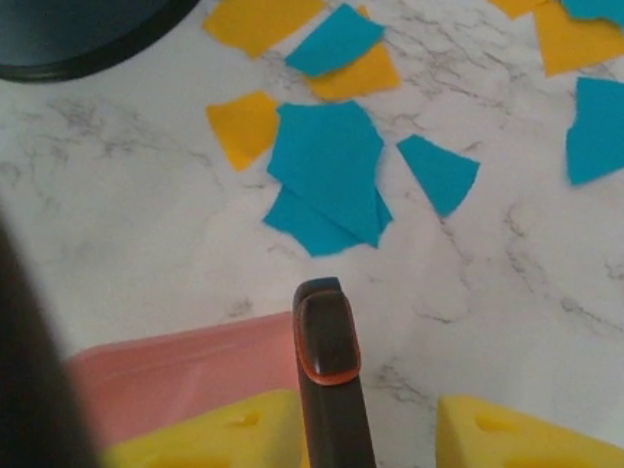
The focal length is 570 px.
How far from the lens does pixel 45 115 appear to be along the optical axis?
0.391 m

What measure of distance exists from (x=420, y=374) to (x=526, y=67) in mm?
184

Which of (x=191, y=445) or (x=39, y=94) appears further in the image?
(x=39, y=94)

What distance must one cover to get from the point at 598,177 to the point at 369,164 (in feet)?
0.405

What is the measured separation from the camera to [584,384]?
0.259 metres

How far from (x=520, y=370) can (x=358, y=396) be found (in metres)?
0.144

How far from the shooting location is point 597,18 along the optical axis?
316mm

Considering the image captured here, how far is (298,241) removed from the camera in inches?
12.46

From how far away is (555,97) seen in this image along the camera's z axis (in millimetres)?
307

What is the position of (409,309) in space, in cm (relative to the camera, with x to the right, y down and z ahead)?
(5.0, 3.8, 29.1)

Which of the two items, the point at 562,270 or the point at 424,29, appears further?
the point at 424,29

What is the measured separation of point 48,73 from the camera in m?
0.391

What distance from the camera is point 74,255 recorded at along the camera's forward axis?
0.349 m

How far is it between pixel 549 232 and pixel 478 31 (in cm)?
13.4

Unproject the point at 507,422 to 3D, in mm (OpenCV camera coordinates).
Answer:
(27, 26, 79)

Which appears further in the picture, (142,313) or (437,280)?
(142,313)

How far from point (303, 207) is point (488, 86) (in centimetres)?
12.9

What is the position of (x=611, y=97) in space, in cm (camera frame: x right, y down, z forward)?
(16.7, -7.6, 29.9)

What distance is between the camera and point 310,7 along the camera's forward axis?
36.8 centimetres

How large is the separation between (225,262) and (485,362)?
0.149 metres

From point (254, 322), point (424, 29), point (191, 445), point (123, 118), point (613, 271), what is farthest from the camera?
point (123, 118)

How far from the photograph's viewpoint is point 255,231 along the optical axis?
0.326m

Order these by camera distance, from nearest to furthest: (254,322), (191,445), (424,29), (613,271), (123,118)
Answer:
(191,445), (613,271), (254,322), (424,29), (123,118)
